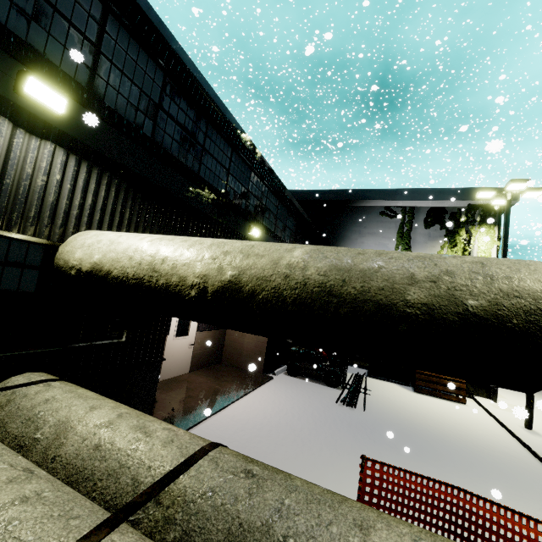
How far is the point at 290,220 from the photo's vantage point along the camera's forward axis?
12.8 meters

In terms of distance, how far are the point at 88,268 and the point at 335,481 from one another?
5.65 metres

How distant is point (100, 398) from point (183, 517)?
178 cm

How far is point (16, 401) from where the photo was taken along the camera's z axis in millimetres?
2908

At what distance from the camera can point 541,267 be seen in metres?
1.99

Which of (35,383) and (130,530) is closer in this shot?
(130,530)

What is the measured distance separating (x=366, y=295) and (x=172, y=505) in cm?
213

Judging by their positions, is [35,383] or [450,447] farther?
[450,447]

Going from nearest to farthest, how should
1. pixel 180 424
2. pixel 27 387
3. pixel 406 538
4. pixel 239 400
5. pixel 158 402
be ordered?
pixel 406 538
pixel 27 387
pixel 180 424
pixel 158 402
pixel 239 400

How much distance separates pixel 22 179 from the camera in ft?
11.0

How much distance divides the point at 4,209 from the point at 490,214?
19.0 meters

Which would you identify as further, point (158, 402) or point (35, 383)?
point (158, 402)

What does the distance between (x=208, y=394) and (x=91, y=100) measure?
7.62 metres

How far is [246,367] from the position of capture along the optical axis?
454 inches

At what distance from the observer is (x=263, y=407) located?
26.4 feet

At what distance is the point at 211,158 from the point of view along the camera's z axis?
692cm

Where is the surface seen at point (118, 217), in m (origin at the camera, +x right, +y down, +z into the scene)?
(-2.57, -0.91, 4.56)

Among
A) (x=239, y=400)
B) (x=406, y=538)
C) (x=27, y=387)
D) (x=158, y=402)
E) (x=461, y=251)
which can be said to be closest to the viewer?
(x=406, y=538)

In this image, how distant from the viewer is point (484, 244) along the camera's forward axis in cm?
1449

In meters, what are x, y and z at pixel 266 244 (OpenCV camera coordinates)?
(-0.05, -0.29, 2.92)

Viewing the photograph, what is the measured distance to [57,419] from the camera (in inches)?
105

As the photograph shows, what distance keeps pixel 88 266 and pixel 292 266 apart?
2740 mm

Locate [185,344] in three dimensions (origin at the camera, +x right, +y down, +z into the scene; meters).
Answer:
(-3.06, 2.60, 9.63)
